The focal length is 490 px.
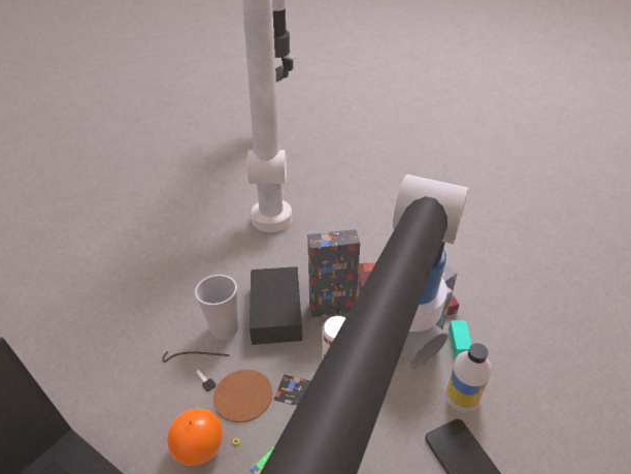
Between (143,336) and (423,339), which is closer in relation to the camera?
(423,339)

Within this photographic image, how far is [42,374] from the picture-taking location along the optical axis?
0.897 meters

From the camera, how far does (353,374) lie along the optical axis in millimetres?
284

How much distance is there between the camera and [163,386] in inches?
34.34

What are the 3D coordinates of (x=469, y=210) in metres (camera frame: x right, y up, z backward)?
(0.402, 0.070, -1.251)

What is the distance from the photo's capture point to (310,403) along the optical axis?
269mm

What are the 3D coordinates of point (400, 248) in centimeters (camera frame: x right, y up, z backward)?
(7.1, -0.9, -40.2)

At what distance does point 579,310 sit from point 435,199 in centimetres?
69.4

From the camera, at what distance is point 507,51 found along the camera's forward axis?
2.104m

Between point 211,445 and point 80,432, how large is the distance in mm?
241

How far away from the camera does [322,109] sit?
1681 millimetres

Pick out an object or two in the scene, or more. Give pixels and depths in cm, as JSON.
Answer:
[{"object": "coaster", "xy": [242, 396], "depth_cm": 85.0}, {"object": "bottle", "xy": [468, 378], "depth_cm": 76.2}, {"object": "phone", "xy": [472, 472], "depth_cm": 73.5}, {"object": "cup", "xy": [223, 312], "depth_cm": 88.7}]

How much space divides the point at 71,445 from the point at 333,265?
20.21 inches

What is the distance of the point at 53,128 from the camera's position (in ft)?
5.200

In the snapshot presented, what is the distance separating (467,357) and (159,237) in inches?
30.17

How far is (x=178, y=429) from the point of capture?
73.2cm
